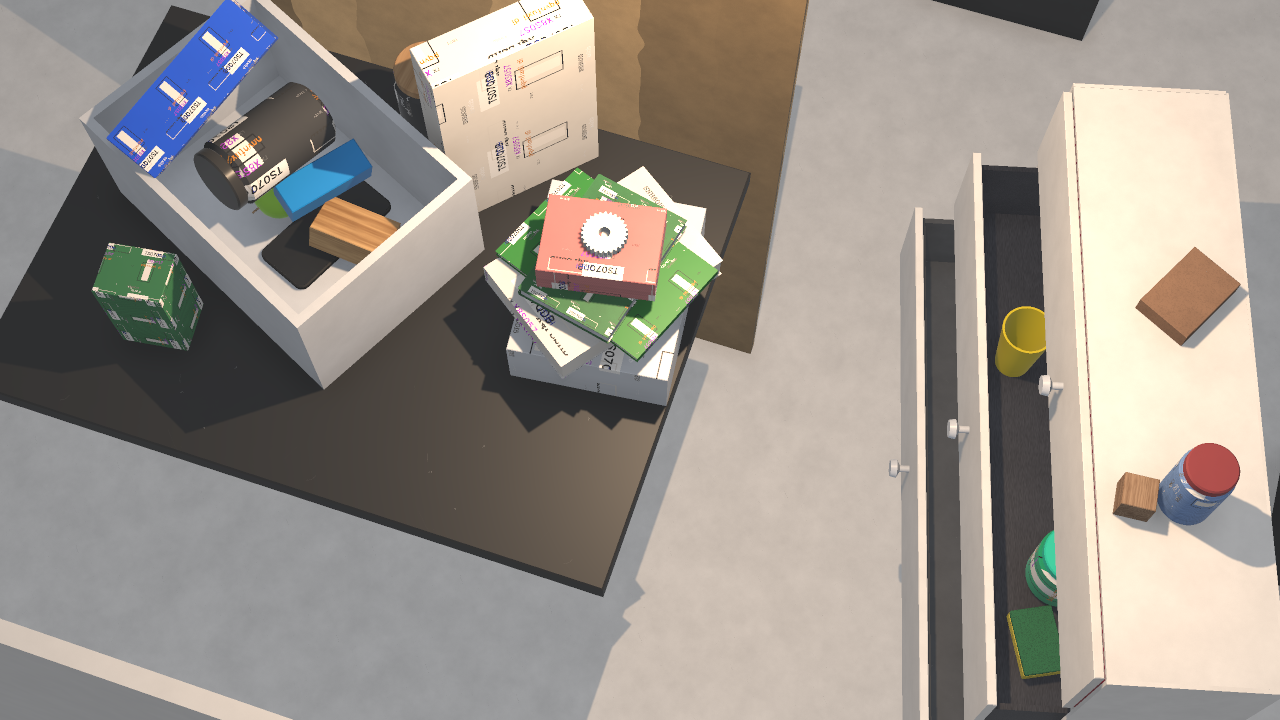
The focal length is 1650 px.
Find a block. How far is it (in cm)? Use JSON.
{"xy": [323, 180], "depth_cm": 194.9}
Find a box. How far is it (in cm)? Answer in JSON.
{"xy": [512, 95], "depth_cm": 185.5}
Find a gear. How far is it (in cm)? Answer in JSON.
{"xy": [608, 242], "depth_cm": 181.2}
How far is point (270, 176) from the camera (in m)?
1.891
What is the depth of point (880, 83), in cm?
317.8
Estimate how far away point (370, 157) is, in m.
2.066
